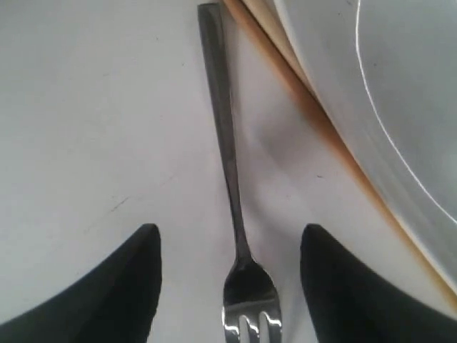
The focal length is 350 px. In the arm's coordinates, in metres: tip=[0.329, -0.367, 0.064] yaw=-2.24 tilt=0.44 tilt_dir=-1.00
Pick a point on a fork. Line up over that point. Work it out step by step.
Fork: at (251, 298)
Spot straight below the gripper: (220, 234)
Gap right in the image ≈ 0.012 m
Gap up in the image ≈ -0.025 m
Image right, in the arm's axes = (cos(yaw), sin(yaw)) = (cos(-2.24), sin(-2.24)) = (-0.620, -0.784)
Image up, in the arm's axes = (-sin(yaw), cos(yaw)) = (0.784, -0.620)
Move = gap right · image right + gap up · image up = 0.012 · (-0.620, -0.784) + (-0.025) · (0.784, -0.620) = (-0.027, 0.006) m
Goal = tip + move = (0.329, -0.367) + (-0.027, 0.006) = (0.302, -0.361) m
Length of the move = √((-0.027)² + 0.006²) = 0.028 m
Already lined up (within 0.02 m)? 0.028 ≥ 0.02, so no
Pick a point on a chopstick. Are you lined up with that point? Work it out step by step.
Chopstick: at (308, 105)
Spot straight below the gripper: (220, 234)
Gap right in the image ≈ 0.038 m
Gap up in the image ≈ 0.055 m
Image right, in the arm's axes = (cos(yaw), sin(yaw)) = (cos(-2.24), sin(-2.24)) = (-0.620, -0.784)
Image up, in the arm's axes = (-sin(yaw), cos(yaw)) = (0.784, -0.620)
Move = gap right · image right + gap up · image up = 0.038 · (-0.620, -0.784) + 0.055 · (0.784, -0.620) = (0.020, -0.064) m
Goal = tip + move = (0.329, -0.367) + (0.020, -0.064) = (0.349, -0.431) m
Length of the move = √(0.020² + (-0.064)²) = 0.067 m
Lined up (within 0.02 m)? 0.067 ≥ 0.02, so no
